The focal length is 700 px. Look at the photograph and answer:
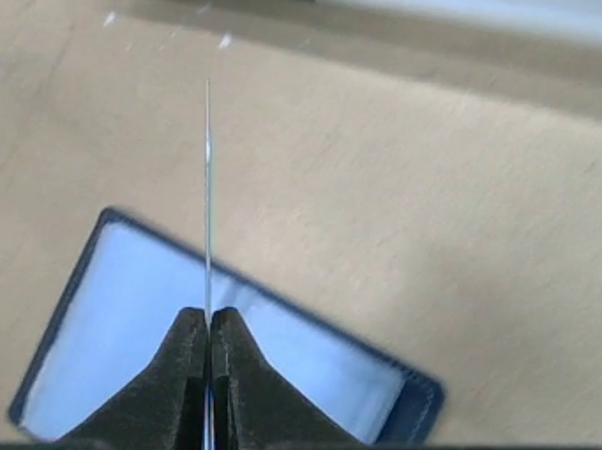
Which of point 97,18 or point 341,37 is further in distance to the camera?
point 97,18

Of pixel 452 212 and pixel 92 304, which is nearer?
pixel 452 212

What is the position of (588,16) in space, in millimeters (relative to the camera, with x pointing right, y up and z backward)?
(78, 57, -201)

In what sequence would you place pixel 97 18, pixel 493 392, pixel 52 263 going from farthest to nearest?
pixel 97 18 > pixel 52 263 > pixel 493 392

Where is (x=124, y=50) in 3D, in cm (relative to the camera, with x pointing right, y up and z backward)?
(-8.2, 8.1, -31.8)

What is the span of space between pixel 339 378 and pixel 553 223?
0.083 metres

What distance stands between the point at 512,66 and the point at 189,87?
0.130 m

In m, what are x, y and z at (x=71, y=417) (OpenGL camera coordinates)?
(-0.094, -0.079, -0.272)

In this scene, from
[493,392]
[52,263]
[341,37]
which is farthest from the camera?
[52,263]

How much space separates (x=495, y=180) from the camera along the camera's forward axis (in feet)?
0.768

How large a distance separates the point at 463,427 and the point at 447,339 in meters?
0.027

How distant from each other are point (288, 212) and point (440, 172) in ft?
0.186

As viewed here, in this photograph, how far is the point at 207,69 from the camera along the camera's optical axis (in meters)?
0.295

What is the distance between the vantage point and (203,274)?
0.871 feet

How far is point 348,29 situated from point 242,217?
0.271ft

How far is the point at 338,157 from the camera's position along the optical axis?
259 mm

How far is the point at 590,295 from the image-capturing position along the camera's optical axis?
21.4cm

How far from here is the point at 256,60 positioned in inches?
11.22

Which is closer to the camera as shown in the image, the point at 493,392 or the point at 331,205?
the point at 493,392

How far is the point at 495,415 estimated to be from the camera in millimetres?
215

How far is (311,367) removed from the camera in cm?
23.6

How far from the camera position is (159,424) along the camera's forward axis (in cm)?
8.3

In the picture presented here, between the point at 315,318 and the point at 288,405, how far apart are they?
0.504 feet
